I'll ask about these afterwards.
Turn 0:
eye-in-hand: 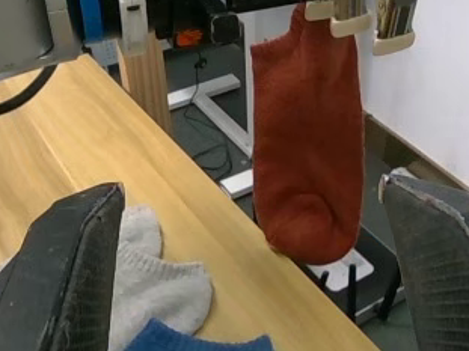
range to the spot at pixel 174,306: 38.1 cm
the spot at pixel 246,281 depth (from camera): 41.2 cm
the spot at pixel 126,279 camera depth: 39.7 cm
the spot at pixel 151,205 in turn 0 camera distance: 47.3 cm
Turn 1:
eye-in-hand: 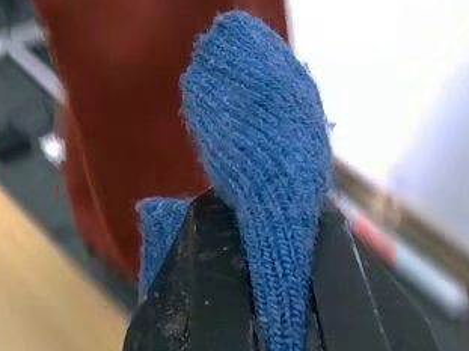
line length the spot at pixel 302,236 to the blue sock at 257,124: 1.8 cm
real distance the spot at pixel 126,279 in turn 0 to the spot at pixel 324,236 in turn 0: 13.5 cm
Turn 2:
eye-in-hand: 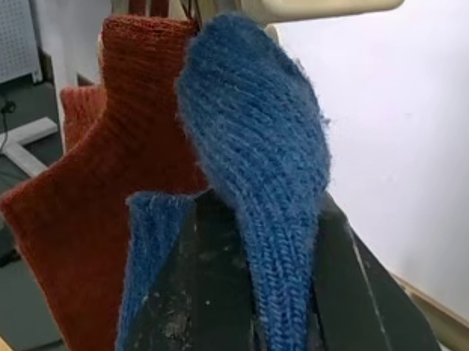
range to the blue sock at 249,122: 8.1 cm
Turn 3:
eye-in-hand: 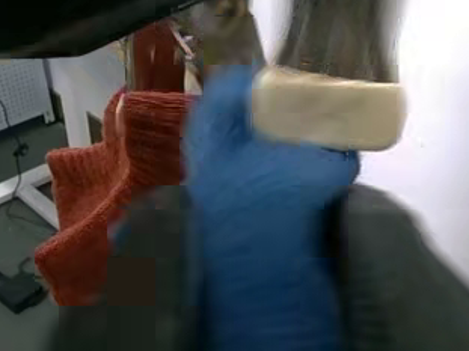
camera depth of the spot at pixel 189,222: 8.5 cm
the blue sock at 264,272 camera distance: 8.5 cm
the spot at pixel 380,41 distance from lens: 9.4 cm
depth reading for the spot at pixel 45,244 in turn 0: 7.6 cm
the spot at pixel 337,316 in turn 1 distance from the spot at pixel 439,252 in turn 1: 108.8 cm
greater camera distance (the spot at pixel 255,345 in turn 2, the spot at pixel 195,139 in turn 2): the spot at pixel 195,139 in turn 2
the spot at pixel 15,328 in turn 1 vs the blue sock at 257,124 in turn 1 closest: the blue sock at 257,124 in turn 1
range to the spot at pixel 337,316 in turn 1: 6.6 cm
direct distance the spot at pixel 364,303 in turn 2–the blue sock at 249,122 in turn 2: 2.8 cm
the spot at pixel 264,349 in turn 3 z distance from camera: 8.6 cm
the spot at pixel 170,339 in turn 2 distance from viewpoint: 6.4 cm
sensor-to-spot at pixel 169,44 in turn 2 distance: 12.0 cm
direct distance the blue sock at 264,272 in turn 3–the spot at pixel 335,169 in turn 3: 1.9 cm
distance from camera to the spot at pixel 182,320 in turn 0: 37.7 cm
